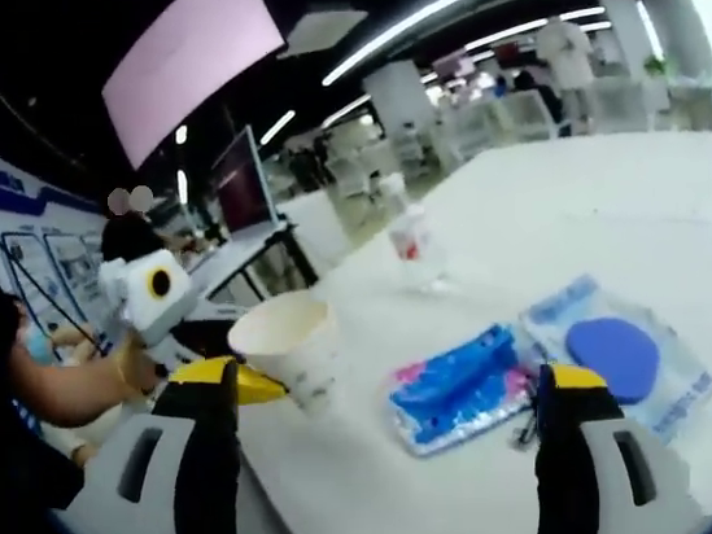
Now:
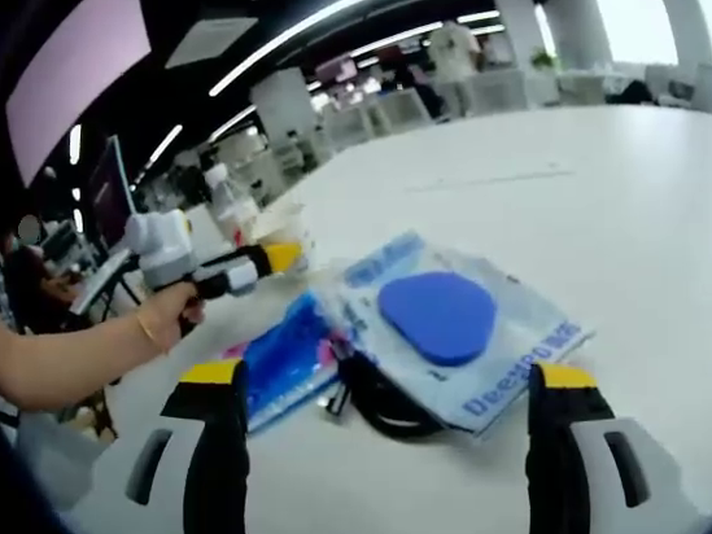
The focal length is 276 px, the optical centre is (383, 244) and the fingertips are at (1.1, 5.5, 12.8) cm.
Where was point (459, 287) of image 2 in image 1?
[632, 334]
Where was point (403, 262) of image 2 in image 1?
[581, 304]
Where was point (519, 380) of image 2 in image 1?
[676, 419]
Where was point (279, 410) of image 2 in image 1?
[464, 435]
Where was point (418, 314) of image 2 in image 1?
[601, 356]
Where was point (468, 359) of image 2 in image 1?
[639, 399]
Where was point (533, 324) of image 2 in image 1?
[684, 372]
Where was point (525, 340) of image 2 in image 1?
[679, 385]
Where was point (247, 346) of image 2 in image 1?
[425, 367]
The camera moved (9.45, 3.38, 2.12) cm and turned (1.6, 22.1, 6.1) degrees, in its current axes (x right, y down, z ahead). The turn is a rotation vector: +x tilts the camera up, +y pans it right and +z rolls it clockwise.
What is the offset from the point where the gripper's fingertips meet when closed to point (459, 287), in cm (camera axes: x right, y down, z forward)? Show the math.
Same point in image 1: (632, 334)
Lens distortion: too large to triangulate
Estimated depth ≈ 20.4 cm
Right of the camera ≈ 5.8 cm
Down from the camera ≈ 3.2 cm
From the fingertips = (right, down, depth) - fingertips = (5.8, 3.2, 20.4) - (1.1, 5.5, 12.8) = (4.7, -2.3, 7.6) cm
Is that point where the fingertips would close? no
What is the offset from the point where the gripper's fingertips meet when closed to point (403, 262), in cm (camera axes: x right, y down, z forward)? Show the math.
Same point in image 1: (581, 304)
Lens distortion: too large to triangulate
Estimated depth ≈ 27.6 cm
Right of the camera = (x - centre x) × depth / focal length = (403 - 383) × 27.6 / 276 = 2.0 cm
Down from the camera = (y - centre y) × depth / focal length = (262 - 244) × 27.6 / 276 = 1.8 cm
From the fingertips = (right, down, depth) - fingertips = (2.0, 1.8, 27.6) - (1.1, 5.5, 12.8) = (0.9, -3.7, 14.8) cm
Is that point where the fingertips would close? no
